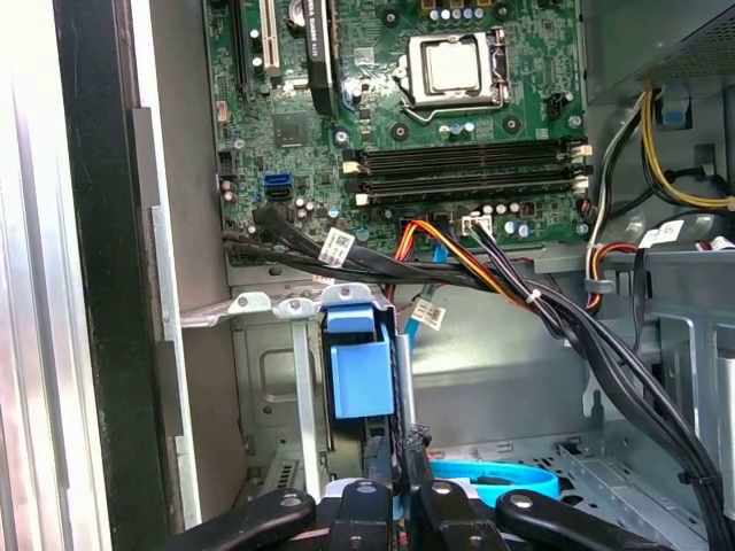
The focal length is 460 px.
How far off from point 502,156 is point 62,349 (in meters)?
0.328

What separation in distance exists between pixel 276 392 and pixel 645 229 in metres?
0.284

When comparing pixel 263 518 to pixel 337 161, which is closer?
pixel 263 518

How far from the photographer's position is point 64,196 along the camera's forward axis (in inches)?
12.19

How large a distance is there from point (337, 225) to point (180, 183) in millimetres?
105

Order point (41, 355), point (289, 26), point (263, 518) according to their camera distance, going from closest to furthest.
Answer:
point (263, 518) < point (289, 26) < point (41, 355)

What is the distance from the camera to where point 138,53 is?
0.476 feet

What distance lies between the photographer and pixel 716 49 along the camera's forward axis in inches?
9.50

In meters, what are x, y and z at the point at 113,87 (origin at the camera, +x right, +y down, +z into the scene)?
(-0.079, -0.060, 0.139)

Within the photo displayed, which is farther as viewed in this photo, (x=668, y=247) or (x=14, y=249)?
(x=14, y=249)

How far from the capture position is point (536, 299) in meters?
0.251

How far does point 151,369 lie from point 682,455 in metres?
0.222

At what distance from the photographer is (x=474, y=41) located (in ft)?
0.978

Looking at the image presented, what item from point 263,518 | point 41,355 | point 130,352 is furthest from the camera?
point 41,355

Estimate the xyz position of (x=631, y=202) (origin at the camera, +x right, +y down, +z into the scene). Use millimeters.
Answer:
(185, -55, 317)

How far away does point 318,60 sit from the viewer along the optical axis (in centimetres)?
22.9

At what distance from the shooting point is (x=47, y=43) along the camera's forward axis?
30.6 cm

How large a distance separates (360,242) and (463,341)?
104 millimetres

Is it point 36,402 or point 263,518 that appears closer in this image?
point 263,518

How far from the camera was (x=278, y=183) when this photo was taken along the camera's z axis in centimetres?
29.4

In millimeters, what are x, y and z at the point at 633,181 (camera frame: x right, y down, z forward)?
(187, -69, 316)

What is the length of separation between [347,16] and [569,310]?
233 millimetres

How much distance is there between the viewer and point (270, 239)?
0.961 ft
